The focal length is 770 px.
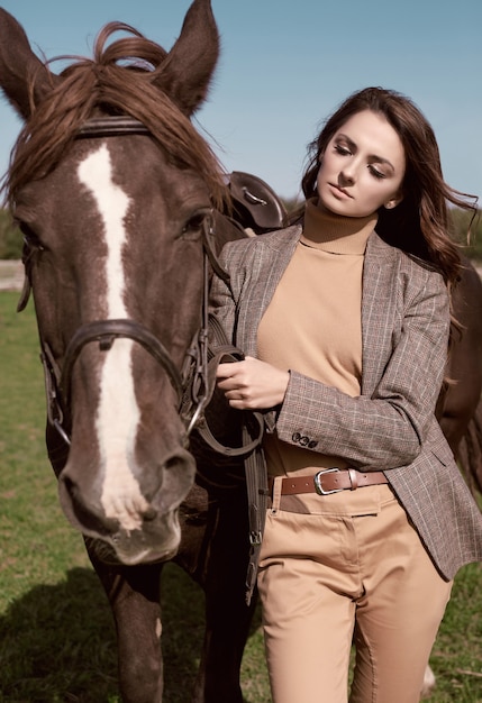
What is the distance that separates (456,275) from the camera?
2447 millimetres

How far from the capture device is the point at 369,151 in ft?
7.25

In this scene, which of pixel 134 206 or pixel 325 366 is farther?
pixel 325 366

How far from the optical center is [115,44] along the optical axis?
2.17 metres

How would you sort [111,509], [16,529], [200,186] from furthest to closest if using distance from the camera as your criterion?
[16,529] → [200,186] → [111,509]

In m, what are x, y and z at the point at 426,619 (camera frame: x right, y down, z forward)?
(0.52, 0.75, 2.14)

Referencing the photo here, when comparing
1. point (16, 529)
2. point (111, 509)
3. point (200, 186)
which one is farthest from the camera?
point (16, 529)

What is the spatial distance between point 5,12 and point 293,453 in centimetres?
150

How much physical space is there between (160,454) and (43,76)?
46.1 inches

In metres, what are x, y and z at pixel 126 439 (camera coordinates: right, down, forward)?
(-0.24, 0.18, 1.58)

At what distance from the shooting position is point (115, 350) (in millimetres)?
1661

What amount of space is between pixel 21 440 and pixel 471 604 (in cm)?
528

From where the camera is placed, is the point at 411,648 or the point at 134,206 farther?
the point at 411,648

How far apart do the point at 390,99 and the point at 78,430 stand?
4.46 feet

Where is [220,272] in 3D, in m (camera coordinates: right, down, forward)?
(-0.06, -0.22, 2.14)

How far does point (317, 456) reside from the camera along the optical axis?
2186 mm

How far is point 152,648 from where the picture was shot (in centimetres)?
251

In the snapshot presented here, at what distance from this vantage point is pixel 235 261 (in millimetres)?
2387

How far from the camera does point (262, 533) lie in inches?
85.0

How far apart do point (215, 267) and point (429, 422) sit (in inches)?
30.4

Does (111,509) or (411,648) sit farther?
(411,648)

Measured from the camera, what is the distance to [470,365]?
3.98 meters

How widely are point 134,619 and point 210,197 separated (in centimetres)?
138
